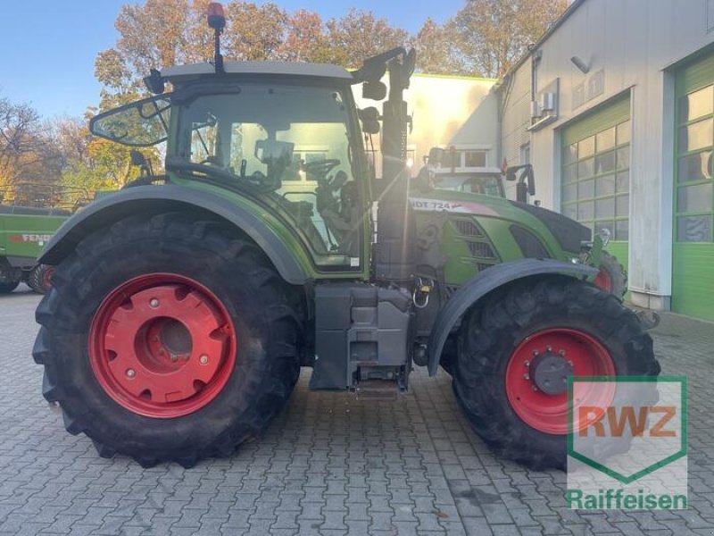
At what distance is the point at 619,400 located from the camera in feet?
11.2

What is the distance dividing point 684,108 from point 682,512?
291 inches

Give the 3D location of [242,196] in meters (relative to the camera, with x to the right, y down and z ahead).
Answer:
(-0.74, -0.46, 3.66)

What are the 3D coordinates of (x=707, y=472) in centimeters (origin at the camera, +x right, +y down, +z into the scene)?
(207, 121, 337)

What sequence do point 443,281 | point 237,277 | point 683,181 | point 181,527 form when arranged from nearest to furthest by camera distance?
point 181,527 < point 237,277 < point 443,281 < point 683,181

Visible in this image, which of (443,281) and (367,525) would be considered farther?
(443,281)

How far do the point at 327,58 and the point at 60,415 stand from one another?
22.7m

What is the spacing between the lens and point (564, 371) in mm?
3430

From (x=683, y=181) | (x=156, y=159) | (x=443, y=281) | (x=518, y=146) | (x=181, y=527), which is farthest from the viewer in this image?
(x=518, y=146)

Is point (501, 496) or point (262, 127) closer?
point (501, 496)

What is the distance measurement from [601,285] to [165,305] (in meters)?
5.74

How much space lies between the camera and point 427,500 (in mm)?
3072

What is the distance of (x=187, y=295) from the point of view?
11.3ft

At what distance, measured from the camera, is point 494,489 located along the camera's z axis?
3191 millimetres

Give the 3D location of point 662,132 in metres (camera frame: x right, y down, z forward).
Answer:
(4.67, -2.07, 8.72)

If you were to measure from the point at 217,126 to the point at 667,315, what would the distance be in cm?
762

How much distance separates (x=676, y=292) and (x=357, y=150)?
282 inches

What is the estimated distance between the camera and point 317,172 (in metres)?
3.70

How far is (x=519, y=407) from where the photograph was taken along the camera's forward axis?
3438 mm

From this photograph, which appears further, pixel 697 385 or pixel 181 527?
pixel 697 385

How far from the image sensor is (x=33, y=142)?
1262 inches

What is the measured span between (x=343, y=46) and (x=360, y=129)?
86.4ft

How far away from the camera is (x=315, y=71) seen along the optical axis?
3551mm
